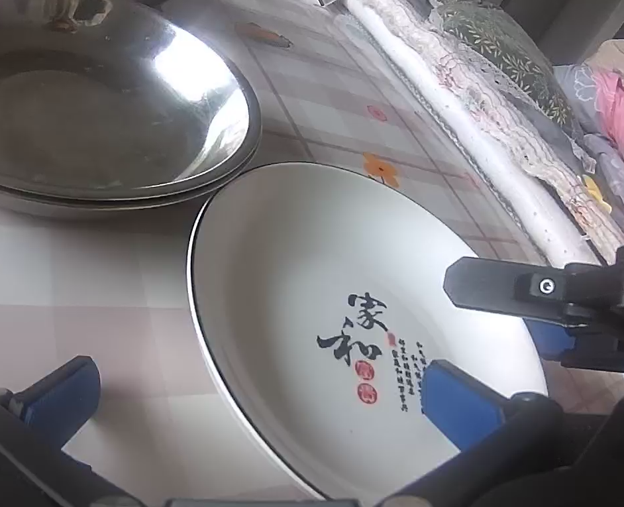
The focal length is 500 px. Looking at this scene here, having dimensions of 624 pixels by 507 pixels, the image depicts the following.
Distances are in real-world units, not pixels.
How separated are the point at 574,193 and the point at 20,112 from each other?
46.0 centimetres

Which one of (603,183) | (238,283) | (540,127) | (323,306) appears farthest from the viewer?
(603,183)

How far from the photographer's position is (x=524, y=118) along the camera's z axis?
1.849 ft

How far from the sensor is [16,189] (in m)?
0.138

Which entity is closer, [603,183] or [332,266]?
[332,266]

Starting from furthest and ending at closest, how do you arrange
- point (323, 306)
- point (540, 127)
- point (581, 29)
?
point (581, 29) > point (540, 127) > point (323, 306)

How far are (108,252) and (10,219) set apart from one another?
0.141ft

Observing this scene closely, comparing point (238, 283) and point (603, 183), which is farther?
point (603, 183)

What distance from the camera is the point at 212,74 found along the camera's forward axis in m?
0.265

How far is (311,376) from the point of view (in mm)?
180

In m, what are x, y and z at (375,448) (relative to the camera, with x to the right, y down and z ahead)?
(0.024, 0.071, 0.170)

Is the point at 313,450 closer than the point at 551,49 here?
Yes

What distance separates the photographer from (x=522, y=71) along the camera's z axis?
62.4 centimetres

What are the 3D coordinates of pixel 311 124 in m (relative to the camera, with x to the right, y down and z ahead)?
(0.001, -0.092, 0.346)

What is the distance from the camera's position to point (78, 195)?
0.149 metres

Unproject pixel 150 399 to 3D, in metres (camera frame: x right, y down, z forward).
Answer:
(-0.053, 0.049, 0.153)

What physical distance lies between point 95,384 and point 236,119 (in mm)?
162

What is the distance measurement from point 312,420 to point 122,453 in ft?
0.218

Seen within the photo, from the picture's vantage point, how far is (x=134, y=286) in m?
0.180

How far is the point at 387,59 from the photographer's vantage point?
1.914ft

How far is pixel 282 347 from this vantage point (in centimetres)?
18.1

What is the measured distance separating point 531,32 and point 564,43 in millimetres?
407

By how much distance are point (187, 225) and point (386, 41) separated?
0.528 m
